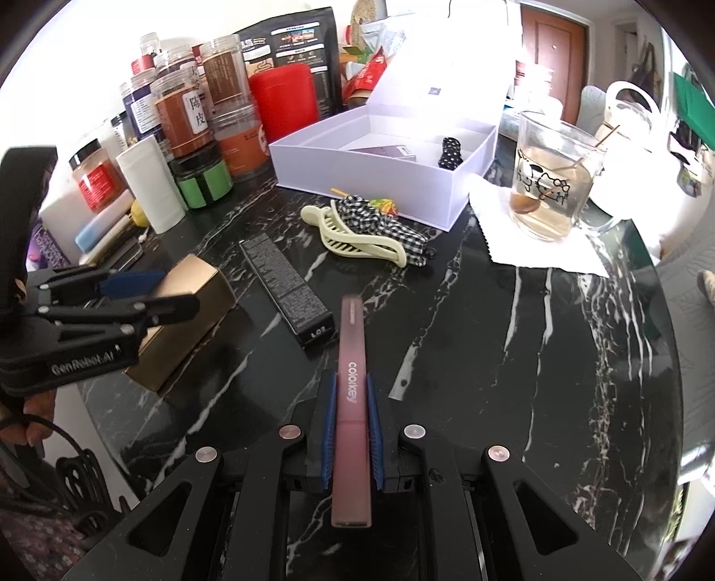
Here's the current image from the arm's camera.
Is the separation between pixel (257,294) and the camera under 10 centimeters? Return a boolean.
false
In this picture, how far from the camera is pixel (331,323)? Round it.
I'd say 17 centimeters.
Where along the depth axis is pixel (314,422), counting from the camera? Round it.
It's 8 centimeters away.
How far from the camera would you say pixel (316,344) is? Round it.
Around 17 centimeters.
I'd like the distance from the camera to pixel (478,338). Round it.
Somewhere near 16 centimeters.
